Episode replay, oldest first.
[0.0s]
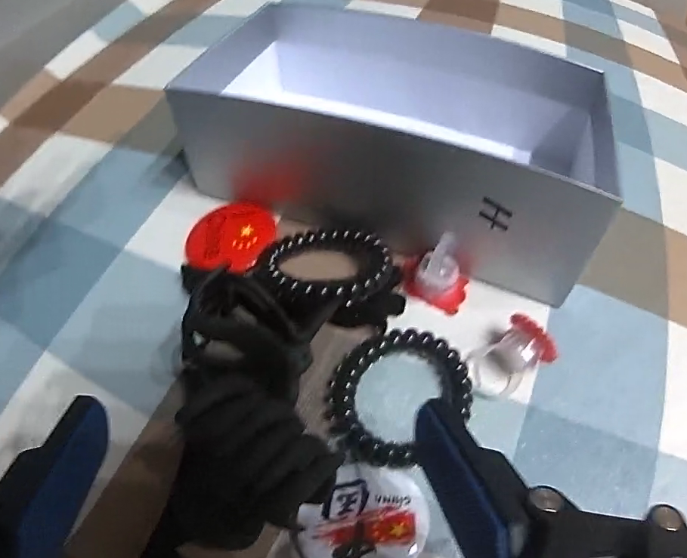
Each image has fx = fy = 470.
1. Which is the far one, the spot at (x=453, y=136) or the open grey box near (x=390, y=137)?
the spot at (x=453, y=136)
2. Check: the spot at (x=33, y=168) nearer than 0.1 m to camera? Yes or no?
no
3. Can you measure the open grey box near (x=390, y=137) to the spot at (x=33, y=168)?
approx. 0.232 m
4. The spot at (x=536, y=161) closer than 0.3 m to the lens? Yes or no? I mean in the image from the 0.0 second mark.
yes
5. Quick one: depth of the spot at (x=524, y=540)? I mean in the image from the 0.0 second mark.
approx. 0.067 m
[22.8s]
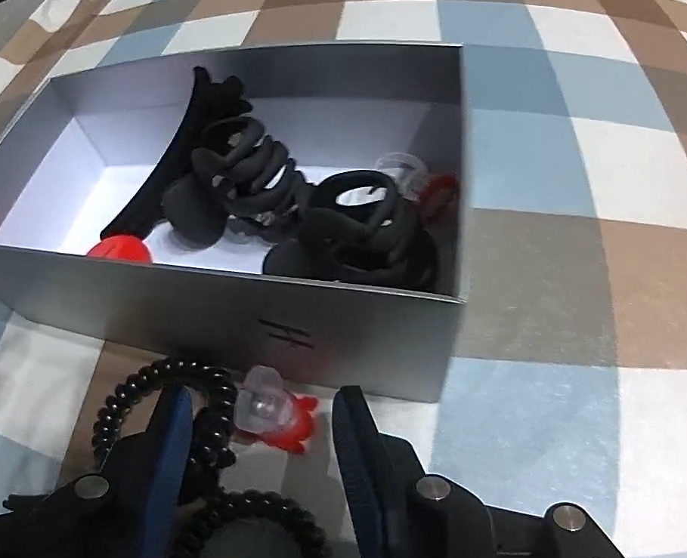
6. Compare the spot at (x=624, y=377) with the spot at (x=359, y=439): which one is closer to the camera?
the spot at (x=359, y=439)
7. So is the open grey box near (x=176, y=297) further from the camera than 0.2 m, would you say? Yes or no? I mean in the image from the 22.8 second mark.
no
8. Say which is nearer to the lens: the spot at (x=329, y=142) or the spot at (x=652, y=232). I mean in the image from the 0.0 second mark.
the spot at (x=329, y=142)
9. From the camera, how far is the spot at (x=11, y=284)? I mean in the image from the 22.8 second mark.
approx. 0.139 m
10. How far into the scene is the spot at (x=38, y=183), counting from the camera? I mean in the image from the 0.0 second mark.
approx. 0.236 m
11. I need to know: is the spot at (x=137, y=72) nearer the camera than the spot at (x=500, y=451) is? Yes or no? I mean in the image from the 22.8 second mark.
no
